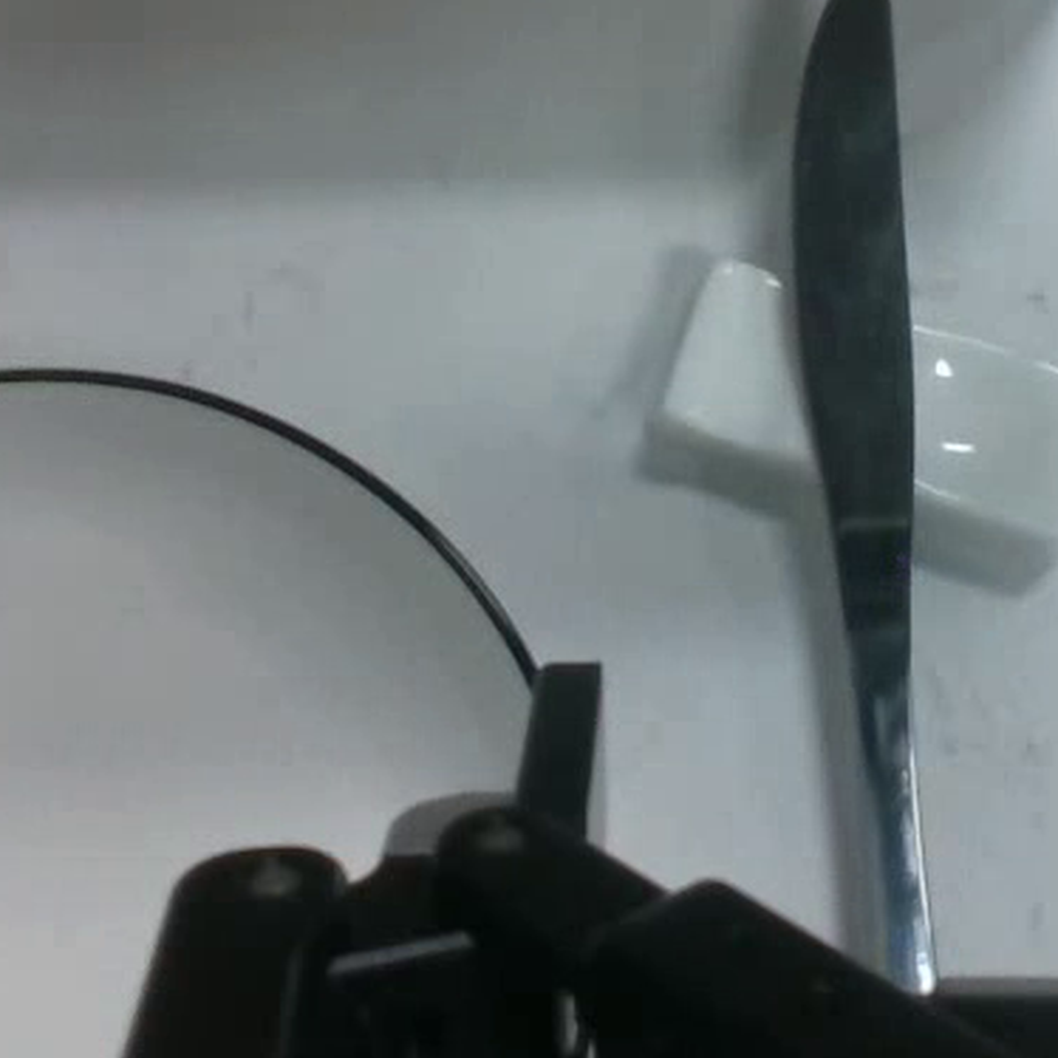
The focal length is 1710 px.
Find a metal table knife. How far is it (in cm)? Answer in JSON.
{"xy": [847, 134], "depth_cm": 28.4}
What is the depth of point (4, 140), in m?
0.31
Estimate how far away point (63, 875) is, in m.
0.28
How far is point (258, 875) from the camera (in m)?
0.12
